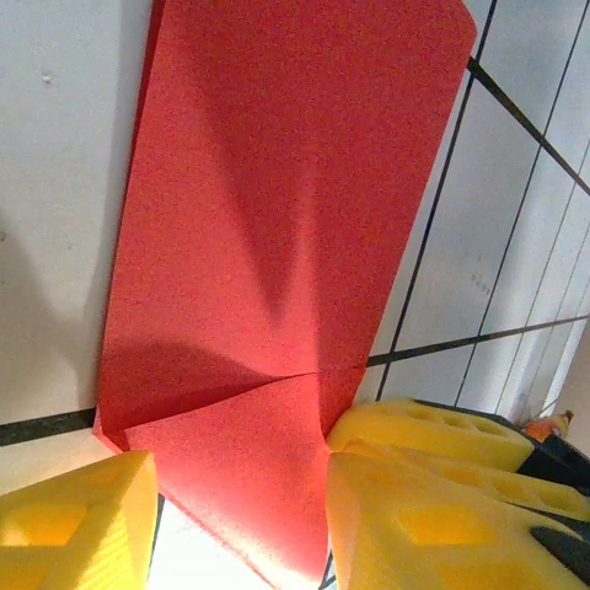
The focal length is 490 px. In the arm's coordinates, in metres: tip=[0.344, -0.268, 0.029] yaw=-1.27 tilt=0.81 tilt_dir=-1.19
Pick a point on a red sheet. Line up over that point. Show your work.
Red sheet: pixel (293, 119)
Where the gripper would land: (179, 433)
Gap right in the picture ≈ 0.033 m
Gap up in the picture ≈ 0.063 m
Picture right, in the arm's axes = (cos(yaw), sin(yaw)) = (cos(-1.27), sin(-1.27)) = (0.296, -0.955)
Picture up, in the arm's axes = (-sin(yaw), cos(yaw)) = (0.955, 0.296)
Move = gap right · picture right + gap up · picture up = 0.033 · (0.296, -0.955) + 0.063 · (0.955, 0.296) = (0.070, -0.013) m
Target = tip + move = (0.344, -0.268) + (0.070, -0.013) = (0.414, -0.281) m
Length of the move = √(0.070² + (-0.013)²) = 0.071 m
Lined up already (within 0.02 m)? 0.071 ≥ 0.02, so no
